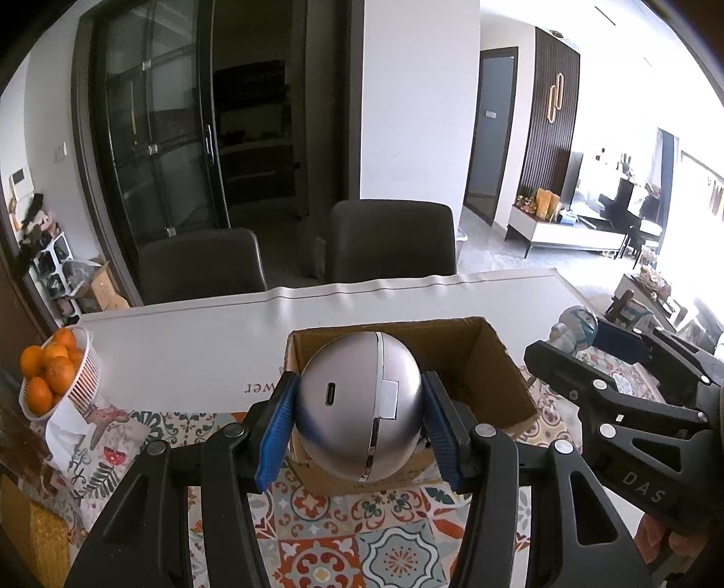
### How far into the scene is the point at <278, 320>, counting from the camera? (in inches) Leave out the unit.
21.1

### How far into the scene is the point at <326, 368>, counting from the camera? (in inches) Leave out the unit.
4.1

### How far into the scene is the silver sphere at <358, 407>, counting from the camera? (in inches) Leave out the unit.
3.7

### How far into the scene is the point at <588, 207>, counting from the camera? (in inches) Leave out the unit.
93.7

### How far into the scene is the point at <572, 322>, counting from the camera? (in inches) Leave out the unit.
4.8

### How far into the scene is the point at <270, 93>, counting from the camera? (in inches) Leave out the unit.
85.9

